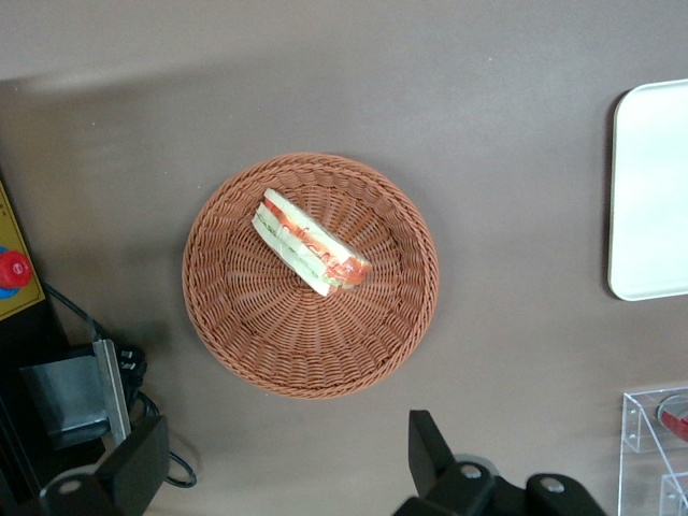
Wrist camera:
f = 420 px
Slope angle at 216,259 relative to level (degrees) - 59 deg
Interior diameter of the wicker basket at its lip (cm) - 27.2 cm
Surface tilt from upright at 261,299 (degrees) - 88 deg
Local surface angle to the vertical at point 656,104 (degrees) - 90 deg
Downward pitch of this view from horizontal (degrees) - 77 deg
